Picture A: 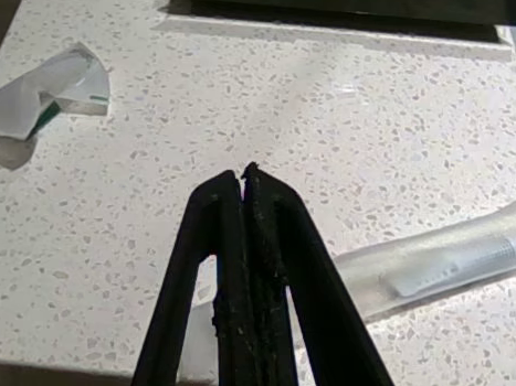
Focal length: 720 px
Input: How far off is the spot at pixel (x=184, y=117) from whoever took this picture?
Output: approx. 399 mm
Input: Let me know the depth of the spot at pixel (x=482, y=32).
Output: approx. 473 mm
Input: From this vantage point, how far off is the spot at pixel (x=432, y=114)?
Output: approx. 415 mm
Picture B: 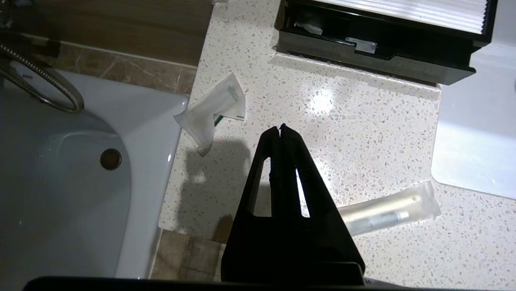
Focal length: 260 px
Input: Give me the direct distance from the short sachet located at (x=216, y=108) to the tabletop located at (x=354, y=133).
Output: approx. 173 mm
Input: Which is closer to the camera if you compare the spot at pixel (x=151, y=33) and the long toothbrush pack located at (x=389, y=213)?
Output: the long toothbrush pack located at (x=389, y=213)
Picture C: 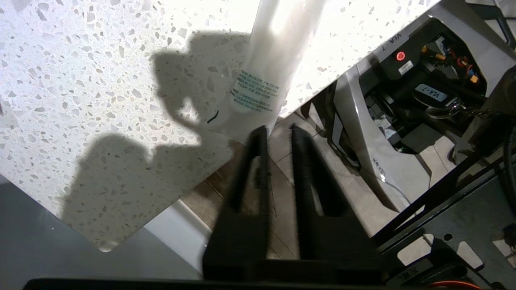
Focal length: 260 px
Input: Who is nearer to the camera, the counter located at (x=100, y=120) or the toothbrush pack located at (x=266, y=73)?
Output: the toothbrush pack
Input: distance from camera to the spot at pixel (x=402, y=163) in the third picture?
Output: approx. 869 mm
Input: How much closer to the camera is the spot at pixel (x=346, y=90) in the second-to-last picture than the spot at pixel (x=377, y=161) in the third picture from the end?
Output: 54 mm
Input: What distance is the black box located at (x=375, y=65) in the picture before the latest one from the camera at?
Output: approx. 311 mm
